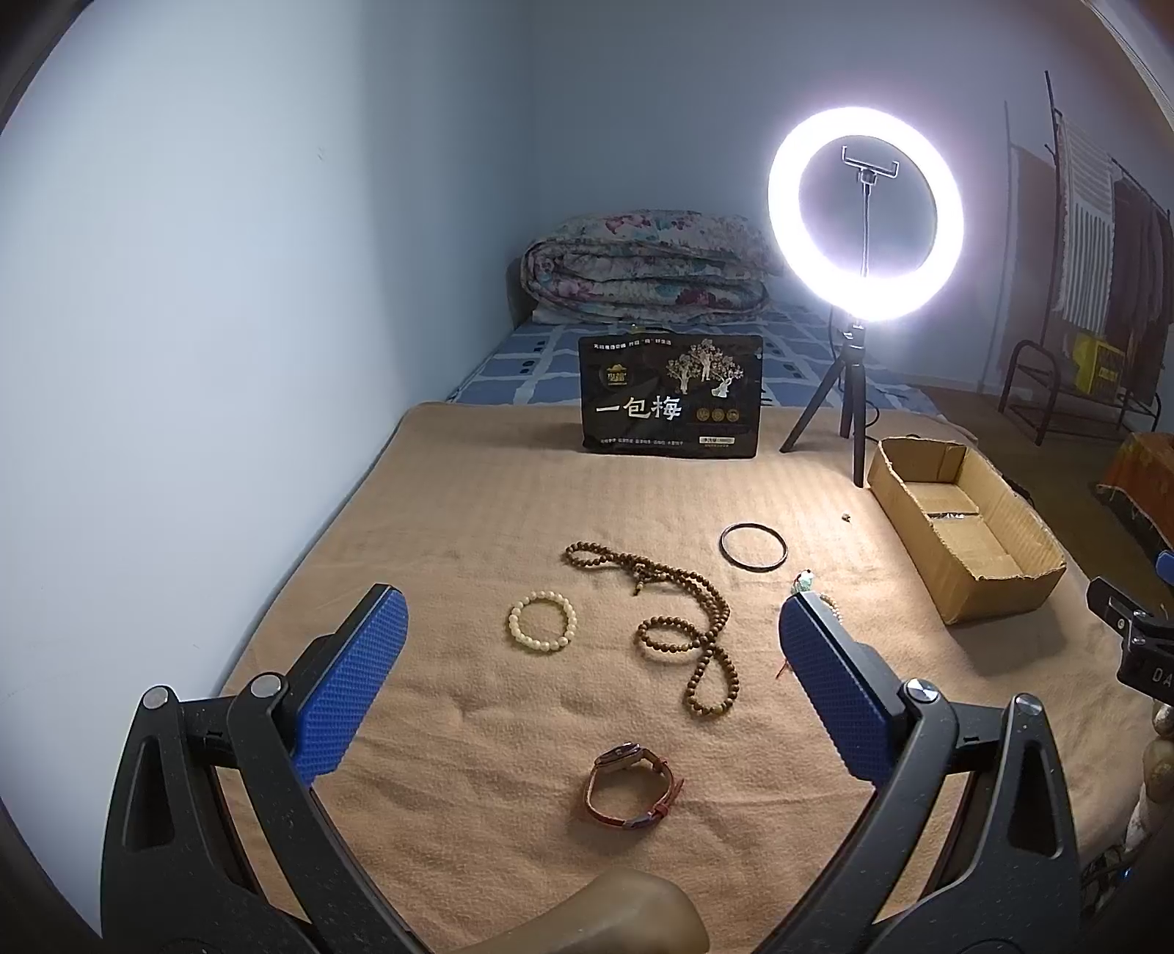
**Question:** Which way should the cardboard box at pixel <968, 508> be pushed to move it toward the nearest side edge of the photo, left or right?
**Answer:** Right

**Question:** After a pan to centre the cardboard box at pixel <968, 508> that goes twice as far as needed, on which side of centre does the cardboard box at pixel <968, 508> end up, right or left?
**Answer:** Left

